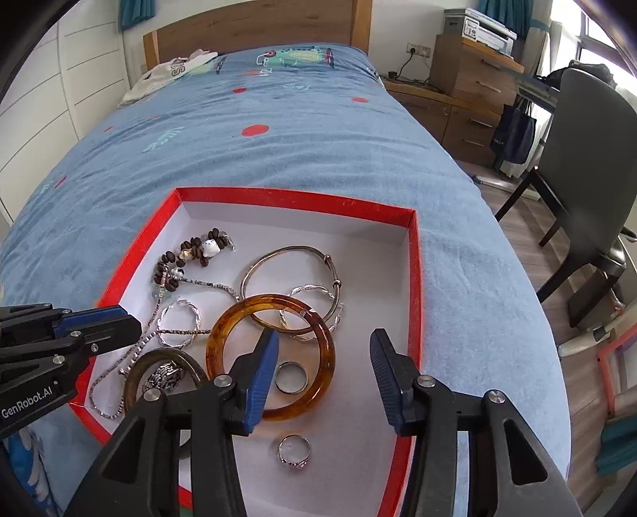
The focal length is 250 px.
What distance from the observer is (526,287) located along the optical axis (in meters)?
0.18

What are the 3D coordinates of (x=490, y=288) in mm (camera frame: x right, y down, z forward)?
(139, 14, 172)

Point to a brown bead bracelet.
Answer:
[191, 247]

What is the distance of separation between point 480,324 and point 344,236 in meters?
0.12

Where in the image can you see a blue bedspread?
(278, 158)

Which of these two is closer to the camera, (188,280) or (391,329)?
(391,329)

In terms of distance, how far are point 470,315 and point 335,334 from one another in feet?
0.33

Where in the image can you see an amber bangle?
(223,330)

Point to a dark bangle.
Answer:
[159,358]

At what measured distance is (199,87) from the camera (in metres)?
0.64

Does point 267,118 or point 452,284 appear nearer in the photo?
point 452,284

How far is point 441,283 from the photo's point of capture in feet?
0.56

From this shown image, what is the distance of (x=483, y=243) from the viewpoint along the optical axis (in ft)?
0.67

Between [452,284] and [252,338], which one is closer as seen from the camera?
[252,338]

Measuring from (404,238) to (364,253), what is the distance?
0.03 m

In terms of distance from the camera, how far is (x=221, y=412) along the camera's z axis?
6.2 centimetres

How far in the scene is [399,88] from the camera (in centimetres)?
102.2

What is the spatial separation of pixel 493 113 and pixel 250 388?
176.4cm

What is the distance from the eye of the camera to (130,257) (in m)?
0.14

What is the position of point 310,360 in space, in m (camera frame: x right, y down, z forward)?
(-0.008, 0.053, 0.140)

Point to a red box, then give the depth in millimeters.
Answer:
(414, 278), 136 millimeters

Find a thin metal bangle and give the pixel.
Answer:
(287,252)

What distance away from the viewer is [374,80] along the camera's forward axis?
83.3 centimetres
